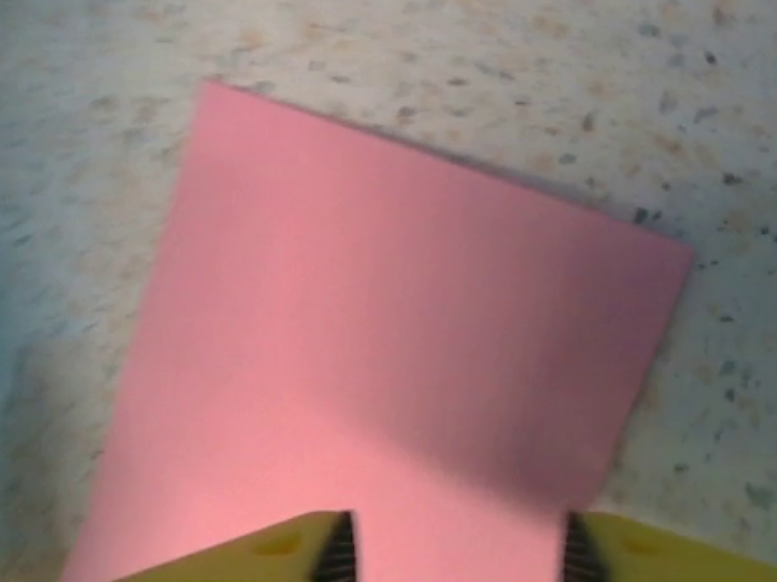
Camera distance of the pink paper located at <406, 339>, in centimetres? A rough figure will do.
12 centimetres
State the lateral offset of the pink paper with respect to the gripper tips. [centimetres] A rough figure will do.
Left: 1 centimetre
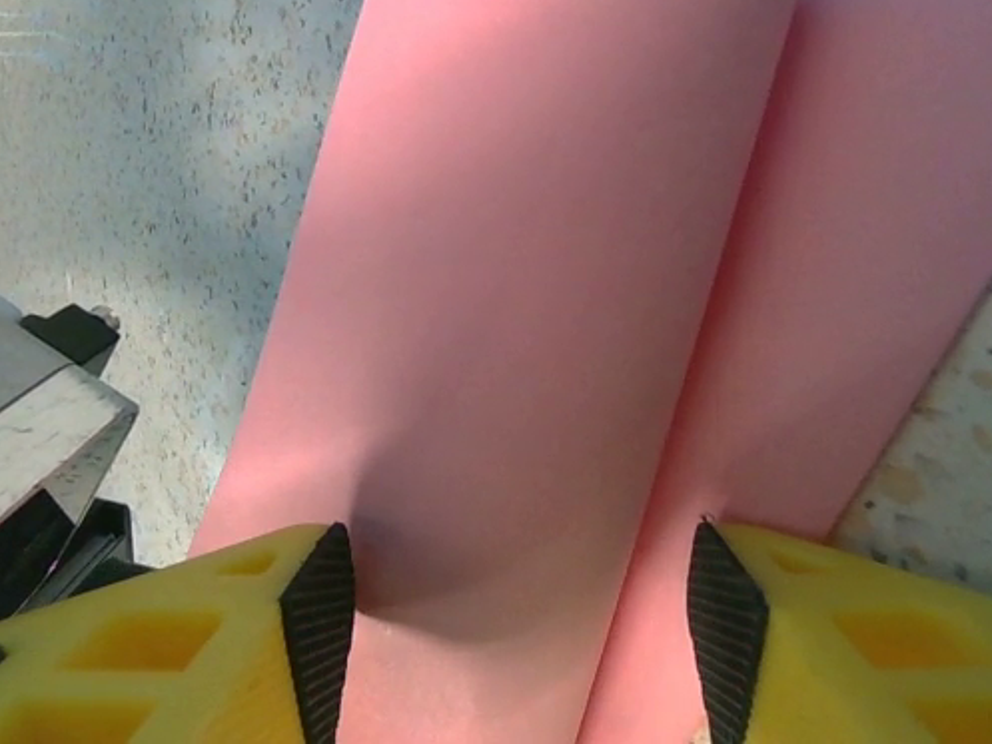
Camera distance of the paper located at <567, 54>, in centimetres? A rough figure will do.
8 centimetres
